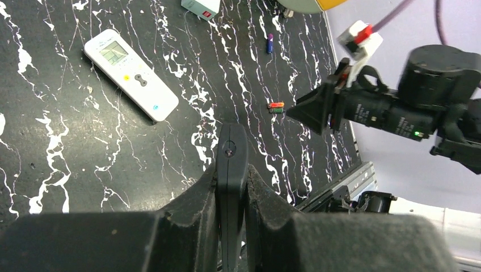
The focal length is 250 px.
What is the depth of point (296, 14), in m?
0.628
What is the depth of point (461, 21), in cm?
56.1
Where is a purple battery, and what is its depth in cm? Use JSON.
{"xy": [271, 36], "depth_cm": 54.1}
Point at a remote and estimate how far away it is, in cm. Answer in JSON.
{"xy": [110, 53], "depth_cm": 31.0}
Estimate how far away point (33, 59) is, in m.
0.276
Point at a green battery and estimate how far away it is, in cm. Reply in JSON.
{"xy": [274, 110], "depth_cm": 52.3}
